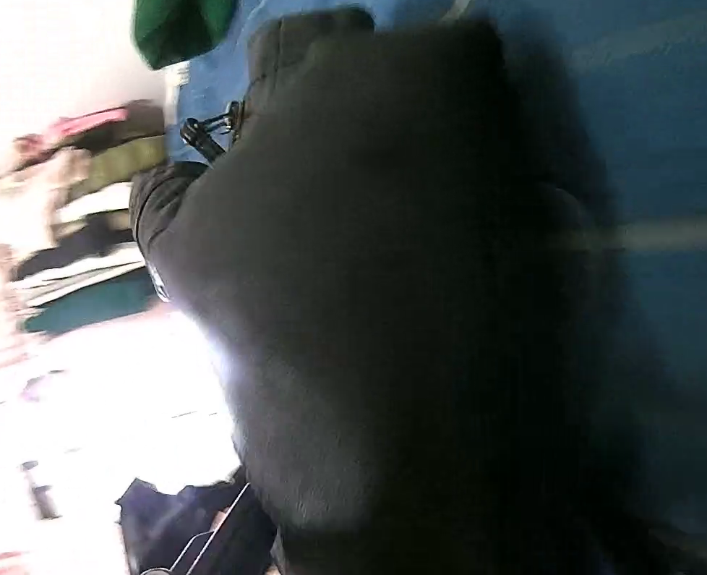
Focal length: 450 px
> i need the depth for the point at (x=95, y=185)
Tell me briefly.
In camera coordinates, the point at (x=95, y=185) has a depth of 150cm.
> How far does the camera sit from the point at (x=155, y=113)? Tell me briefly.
The point at (x=155, y=113) lies at roughly 179cm from the camera.
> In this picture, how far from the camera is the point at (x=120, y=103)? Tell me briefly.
The distance between the lens and the point at (x=120, y=103) is 159cm.
